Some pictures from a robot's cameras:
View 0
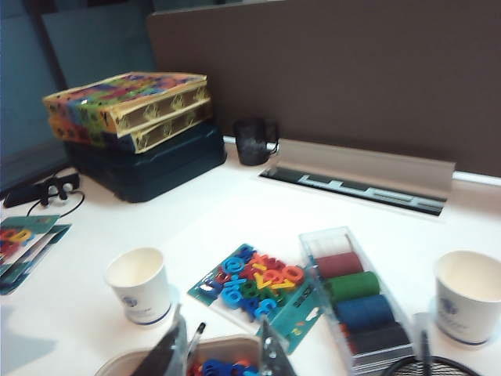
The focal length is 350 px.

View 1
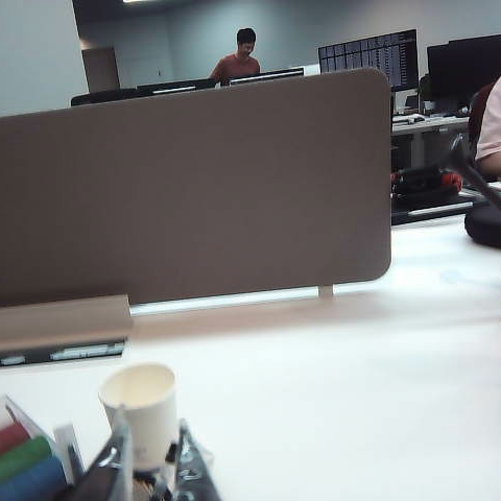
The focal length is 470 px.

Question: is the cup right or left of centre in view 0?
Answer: Right.

